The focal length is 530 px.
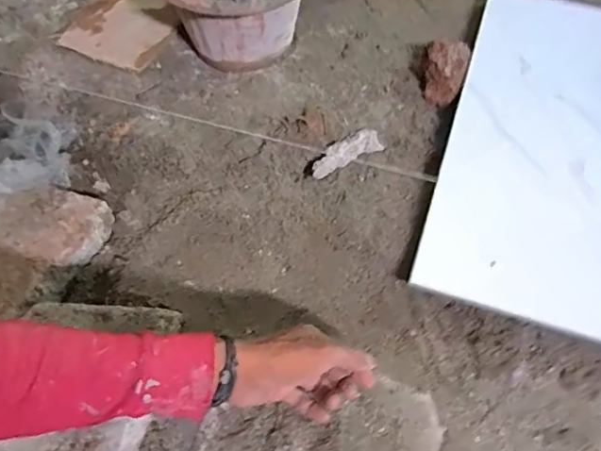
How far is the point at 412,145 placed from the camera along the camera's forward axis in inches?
28.38

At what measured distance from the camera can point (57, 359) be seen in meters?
0.367

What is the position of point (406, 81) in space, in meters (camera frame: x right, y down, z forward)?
(0.157, -0.213, 0.787)

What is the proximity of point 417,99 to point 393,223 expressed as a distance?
229 millimetres

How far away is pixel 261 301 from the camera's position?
1.977 feet

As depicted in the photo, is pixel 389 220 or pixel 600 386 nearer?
pixel 600 386

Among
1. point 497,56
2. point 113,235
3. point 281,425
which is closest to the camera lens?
point 281,425

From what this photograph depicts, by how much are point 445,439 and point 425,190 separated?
0.967 feet

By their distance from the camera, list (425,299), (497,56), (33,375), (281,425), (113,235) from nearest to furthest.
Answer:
(33,375) < (281,425) < (425,299) < (113,235) < (497,56)

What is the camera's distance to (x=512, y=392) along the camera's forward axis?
52.8cm

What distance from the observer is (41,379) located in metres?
0.359

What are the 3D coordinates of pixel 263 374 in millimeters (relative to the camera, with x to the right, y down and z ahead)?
(-30, 122, 430)

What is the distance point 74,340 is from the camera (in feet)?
1.236

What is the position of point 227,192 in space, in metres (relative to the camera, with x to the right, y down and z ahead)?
(-0.090, -0.040, 0.659)

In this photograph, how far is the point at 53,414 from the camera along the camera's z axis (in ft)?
1.201

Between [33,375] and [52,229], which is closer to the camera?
[33,375]

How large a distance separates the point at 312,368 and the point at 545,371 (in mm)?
263

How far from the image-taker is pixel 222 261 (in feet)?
2.087

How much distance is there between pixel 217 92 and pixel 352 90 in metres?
0.202

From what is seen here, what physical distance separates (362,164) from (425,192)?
99 mm

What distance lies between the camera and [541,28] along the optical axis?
77.6cm

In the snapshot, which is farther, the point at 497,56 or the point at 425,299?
the point at 497,56

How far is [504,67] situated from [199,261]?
0.504 m
